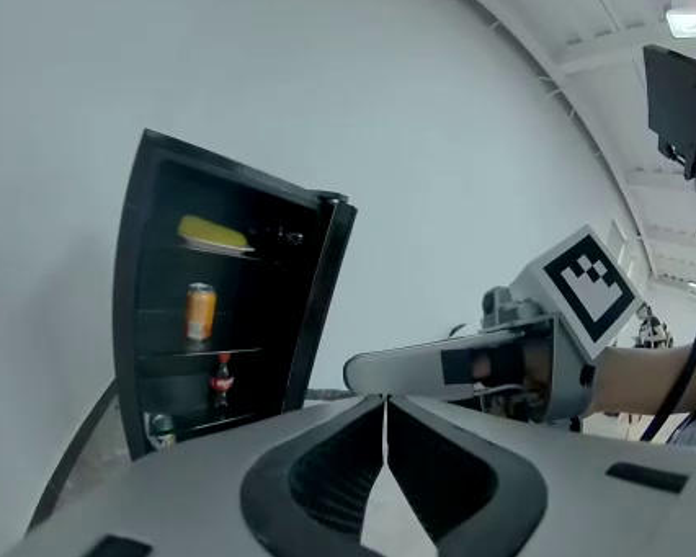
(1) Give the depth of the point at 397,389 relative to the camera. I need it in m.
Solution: Roughly 0.125 m.
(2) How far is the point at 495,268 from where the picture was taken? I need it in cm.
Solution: Depth: 149.1 cm.
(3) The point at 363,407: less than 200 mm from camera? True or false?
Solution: true
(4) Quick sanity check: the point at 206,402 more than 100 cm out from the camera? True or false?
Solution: false
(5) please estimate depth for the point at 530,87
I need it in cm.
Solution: It's 121.5 cm away.
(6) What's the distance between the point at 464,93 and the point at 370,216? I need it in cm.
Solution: Roughly 94.6 cm in a straight line.
